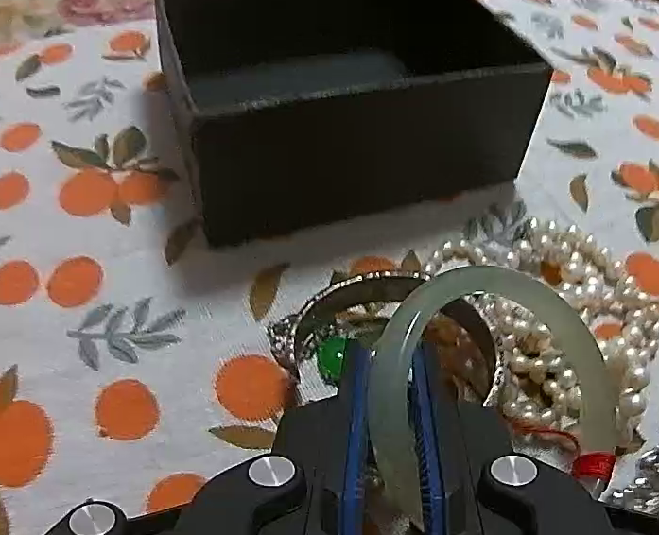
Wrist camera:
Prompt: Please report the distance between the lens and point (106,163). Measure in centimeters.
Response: ~22.5 cm

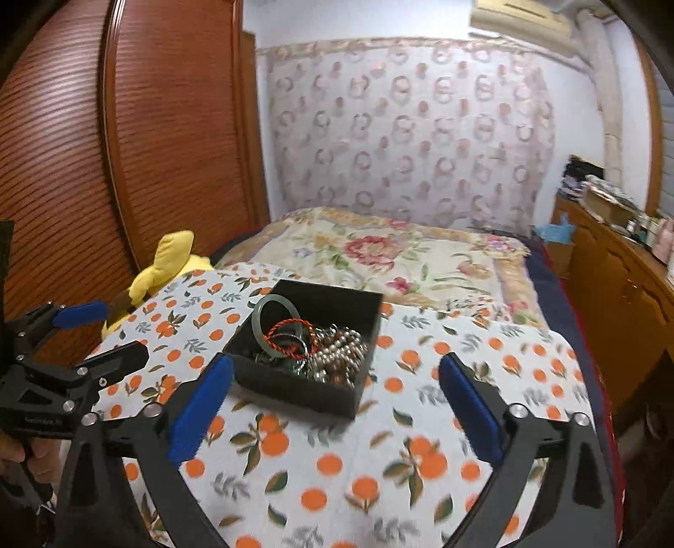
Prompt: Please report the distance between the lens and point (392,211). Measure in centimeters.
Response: ~203.4 cm

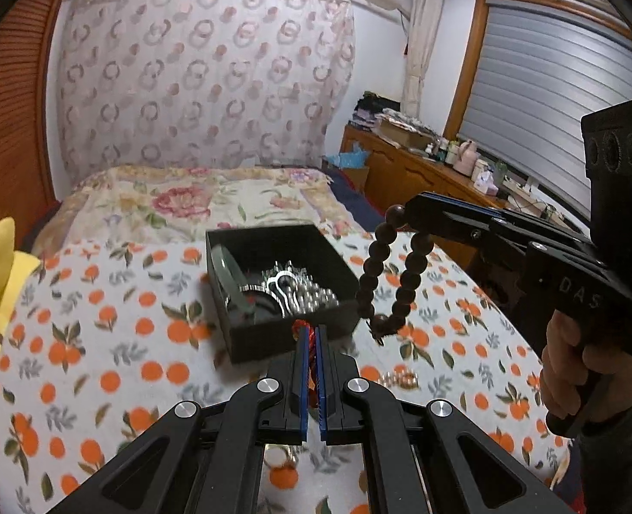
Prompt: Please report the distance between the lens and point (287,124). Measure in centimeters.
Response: ~192.4 cm

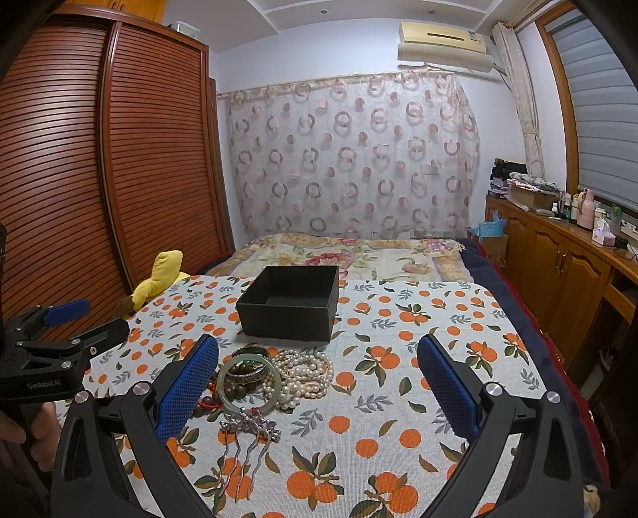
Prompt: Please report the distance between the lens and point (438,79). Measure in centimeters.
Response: ~146.4 cm

